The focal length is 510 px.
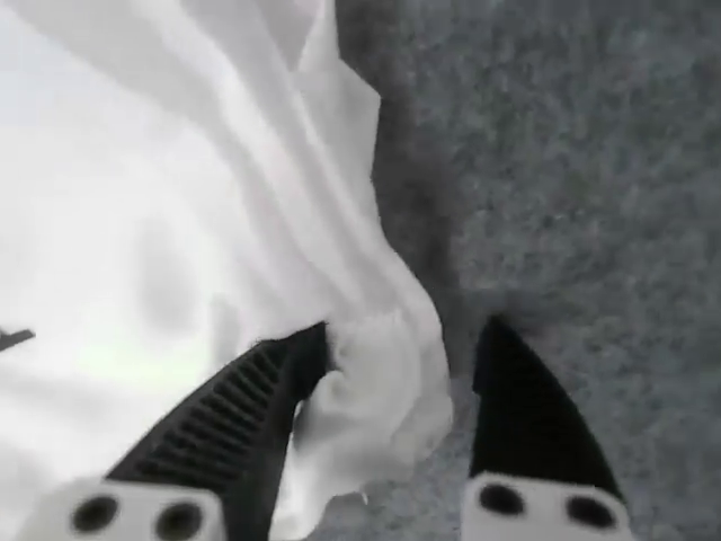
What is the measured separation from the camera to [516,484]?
7.7 centimetres

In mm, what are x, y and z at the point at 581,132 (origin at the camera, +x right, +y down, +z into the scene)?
(42, -24, 95)

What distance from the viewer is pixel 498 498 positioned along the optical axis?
0.253 feet

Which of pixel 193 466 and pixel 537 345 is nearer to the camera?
pixel 193 466

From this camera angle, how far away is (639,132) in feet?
0.308

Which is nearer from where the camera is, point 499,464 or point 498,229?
point 499,464

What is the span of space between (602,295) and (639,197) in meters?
0.021

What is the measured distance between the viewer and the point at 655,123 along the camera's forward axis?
9.3 cm

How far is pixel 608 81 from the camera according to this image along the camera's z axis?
0.300 ft

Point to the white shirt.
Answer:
(376, 382)

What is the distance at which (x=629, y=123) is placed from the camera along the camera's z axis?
94mm

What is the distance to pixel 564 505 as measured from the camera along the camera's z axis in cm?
7.4

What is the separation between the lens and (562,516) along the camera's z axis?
0.072m

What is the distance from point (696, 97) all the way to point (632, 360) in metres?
0.055

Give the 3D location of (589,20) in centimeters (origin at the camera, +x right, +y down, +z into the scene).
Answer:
(4.1, -4.2, 8.9)

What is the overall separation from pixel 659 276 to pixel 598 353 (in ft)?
0.068

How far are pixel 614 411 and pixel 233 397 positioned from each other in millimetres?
85
